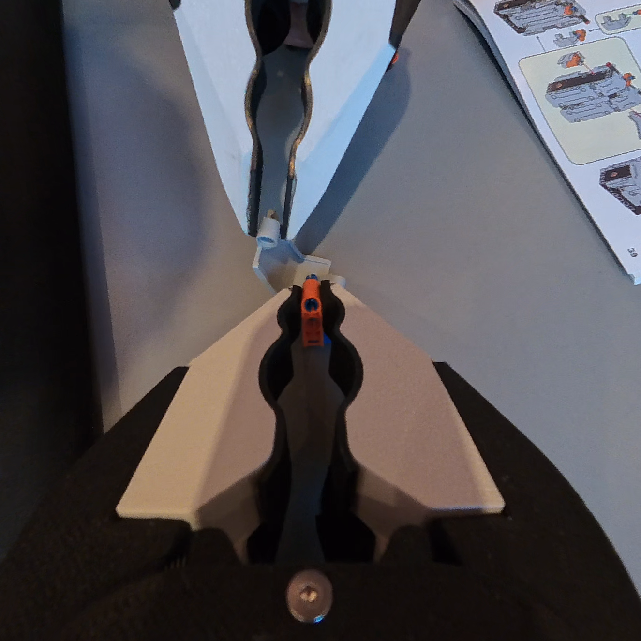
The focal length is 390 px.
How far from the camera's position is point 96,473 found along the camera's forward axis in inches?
2.73

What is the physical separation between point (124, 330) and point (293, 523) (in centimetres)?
9.9

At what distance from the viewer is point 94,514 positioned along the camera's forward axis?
0.205 ft

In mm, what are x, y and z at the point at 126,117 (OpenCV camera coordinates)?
(-97, -101, 195)

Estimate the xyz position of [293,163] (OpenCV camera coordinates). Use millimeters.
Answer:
(-9, -48, 119)

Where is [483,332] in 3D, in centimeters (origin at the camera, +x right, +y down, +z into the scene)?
(6.5, 0.5, 15.8)

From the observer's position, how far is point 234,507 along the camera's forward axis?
0.218 feet

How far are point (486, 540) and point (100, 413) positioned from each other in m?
0.138

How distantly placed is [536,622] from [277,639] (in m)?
0.032

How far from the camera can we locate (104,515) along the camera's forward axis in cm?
6.3

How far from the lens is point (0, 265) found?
144mm

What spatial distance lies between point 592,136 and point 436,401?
0.181 meters

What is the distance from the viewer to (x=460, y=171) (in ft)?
0.604

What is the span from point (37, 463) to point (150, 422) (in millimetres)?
73

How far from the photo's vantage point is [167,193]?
17.9 centimetres

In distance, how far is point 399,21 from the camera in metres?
0.114

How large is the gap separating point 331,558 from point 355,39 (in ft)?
0.532

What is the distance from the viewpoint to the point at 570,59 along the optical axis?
201 mm
